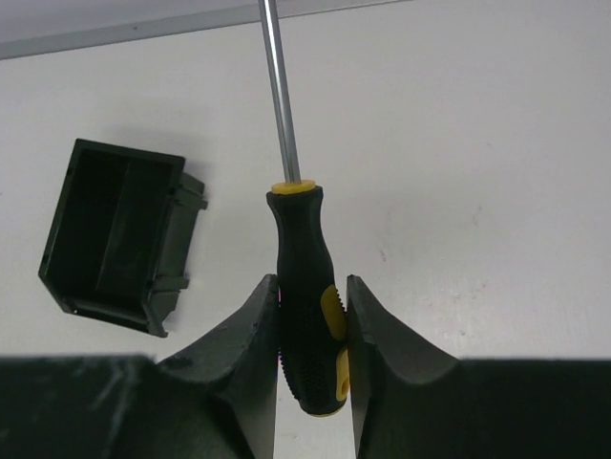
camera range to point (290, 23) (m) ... 0.484
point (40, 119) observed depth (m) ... 0.523
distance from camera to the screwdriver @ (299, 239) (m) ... 0.126
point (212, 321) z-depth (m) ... 0.449
